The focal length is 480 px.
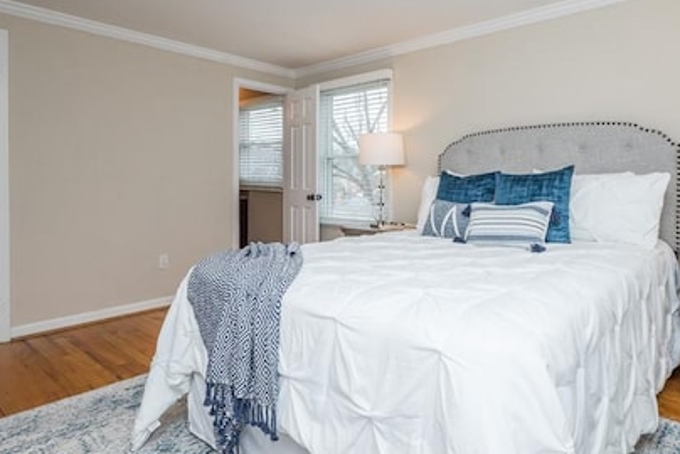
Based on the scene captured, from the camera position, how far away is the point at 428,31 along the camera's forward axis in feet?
12.3

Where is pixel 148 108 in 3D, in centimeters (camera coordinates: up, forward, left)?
(104, 428, 161)

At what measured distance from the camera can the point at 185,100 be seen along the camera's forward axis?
4.48 meters

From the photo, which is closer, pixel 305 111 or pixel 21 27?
pixel 21 27

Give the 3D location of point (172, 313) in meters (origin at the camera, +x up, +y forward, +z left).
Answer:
(-0.35, 2.14, 0.68)

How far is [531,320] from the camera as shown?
4.06ft

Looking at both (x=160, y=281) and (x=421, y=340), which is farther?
(x=160, y=281)

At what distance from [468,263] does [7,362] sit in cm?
298

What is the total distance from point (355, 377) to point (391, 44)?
3.50 meters

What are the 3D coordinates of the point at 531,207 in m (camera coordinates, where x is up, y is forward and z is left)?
(0.11, 2.50, -1.05)

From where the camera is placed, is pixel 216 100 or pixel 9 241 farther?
pixel 216 100

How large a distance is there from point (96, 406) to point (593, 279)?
2.39 meters

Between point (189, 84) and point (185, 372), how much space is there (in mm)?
3165

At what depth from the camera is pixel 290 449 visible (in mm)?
1691

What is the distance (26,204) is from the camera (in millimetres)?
3775

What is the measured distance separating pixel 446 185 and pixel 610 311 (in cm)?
173

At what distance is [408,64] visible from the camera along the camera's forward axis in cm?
411

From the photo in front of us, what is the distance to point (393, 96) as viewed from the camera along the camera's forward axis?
4.25 metres

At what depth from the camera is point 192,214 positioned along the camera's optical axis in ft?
15.3

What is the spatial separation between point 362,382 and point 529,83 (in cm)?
277

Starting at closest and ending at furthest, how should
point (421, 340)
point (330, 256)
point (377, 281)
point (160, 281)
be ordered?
point (421, 340) < point (377, 281) < point (330, 256) < point (160, 281)

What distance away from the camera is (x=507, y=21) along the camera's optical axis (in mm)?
3337

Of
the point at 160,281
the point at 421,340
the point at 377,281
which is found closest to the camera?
the point at 421,340
